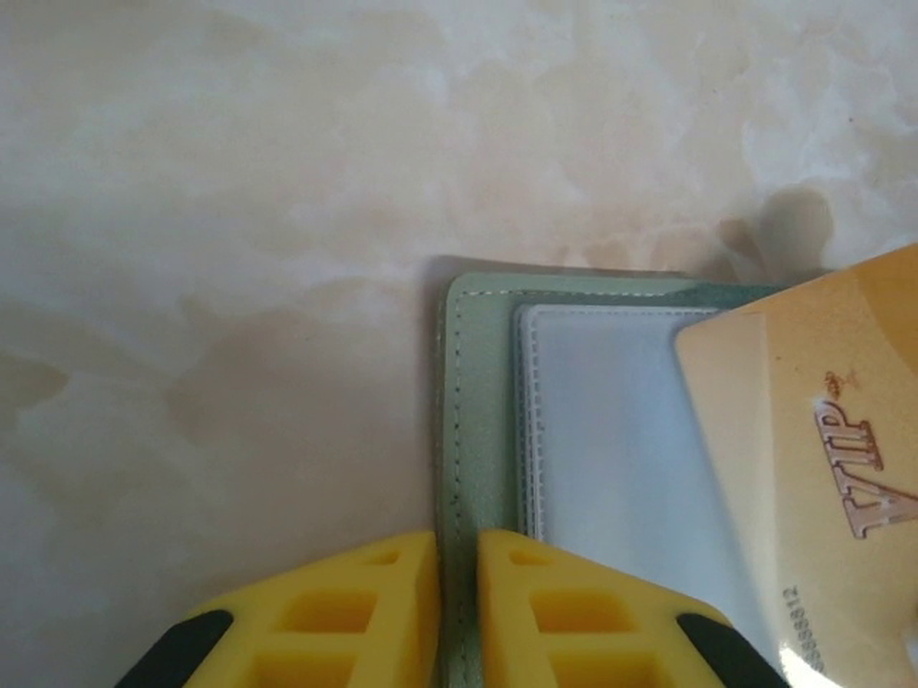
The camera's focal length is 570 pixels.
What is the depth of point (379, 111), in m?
0.089
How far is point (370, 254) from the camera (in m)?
0.089
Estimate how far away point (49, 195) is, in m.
0.071
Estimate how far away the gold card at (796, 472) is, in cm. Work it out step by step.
Actual size ≈ 7.4 cm
Edges: (796, 287), (796, 654)
Apparent size = 654 - 287 = 367 px
Depth = focal length · actual size / apparent size = 570 · 7.4 / 367 = 11.5 cm
